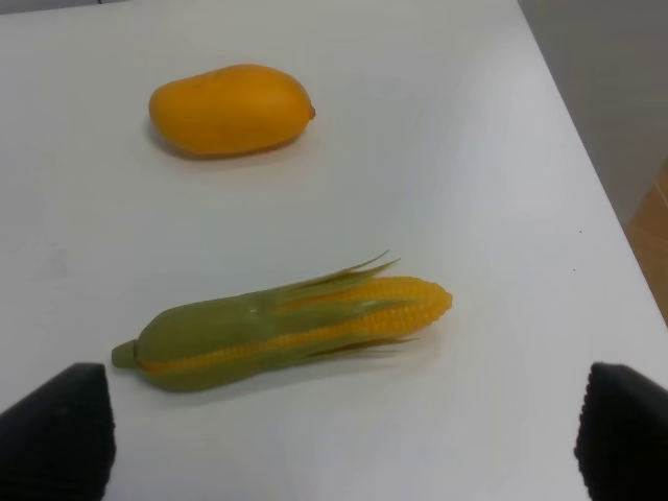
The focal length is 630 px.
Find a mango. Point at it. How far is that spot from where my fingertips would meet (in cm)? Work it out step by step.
Where the fingertips would meet: pixel (356, 415), depth: about 12.0 cm
Mango: pixel (240, 109), depth: about 44.6 cm
Ahead = object depth - fingertip depth = 44.6 - 12.0 = 32.6 cm
Right of the fingertips: about -6.9 cm
Down from the fingertips: about -13.4 cm
Straight-line distance = sqrt(ahead^2 + right^2 + down^2) = sqrt(32.6^2 + (-6.9)^2 + (-13.4)^2) = 35.9 cm
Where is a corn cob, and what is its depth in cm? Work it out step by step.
Location: (205, 344)
Edges: (118, 367), (441, 287)
Size in the image = sqrt((441 - 118)^2 + (367 - 287)^2) = 333 px
Physical size: about 19.9 cm
Depth = focal length * physical size / size in the image = 630 * 19.9 / 333 = 37.6 cm
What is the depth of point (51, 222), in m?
0.455
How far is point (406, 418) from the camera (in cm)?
36.7
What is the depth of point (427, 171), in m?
0.476
